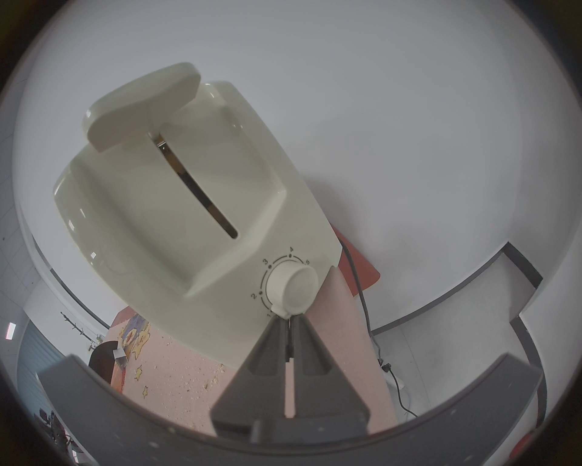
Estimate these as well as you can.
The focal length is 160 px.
Between the round dial at pixel (292, 290) and the surface at (399, 344), the one that lies farther from the camera is the surface at (399, 344).
The additional distance from the camera to the surface at (412, 302), beyond the surface at (250, 113), is 416 millimeters.
In the real scene, the surface at (409, 282) and the round dial at pixel (292, 290) are separated by 515 millimeters, point to point.
Relative to the camera, the surface at (199, 195) sits at a depth of 68 millimeters.
